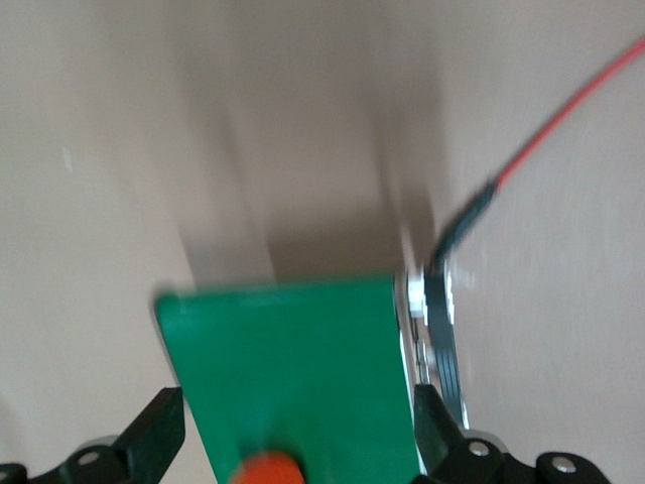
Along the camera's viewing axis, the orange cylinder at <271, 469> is 24.6 centimeters out.
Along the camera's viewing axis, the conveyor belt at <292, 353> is 22.3 centimeters out.
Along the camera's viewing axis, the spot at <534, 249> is 23.3 centimeters out.
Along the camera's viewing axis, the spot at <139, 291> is 33.6 centimeters out.
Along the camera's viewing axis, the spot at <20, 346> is 41.2 centimeters out.
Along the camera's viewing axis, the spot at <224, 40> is 24.0 centimeters out.
